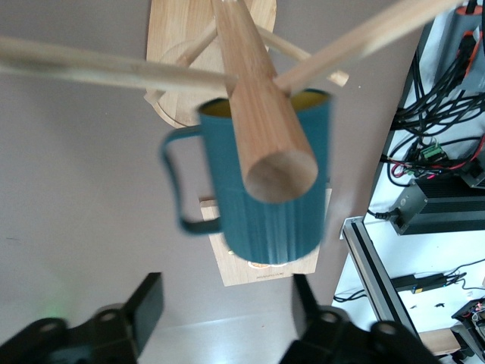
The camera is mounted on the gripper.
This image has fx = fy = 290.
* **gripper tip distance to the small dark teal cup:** 5.5 centimeters.
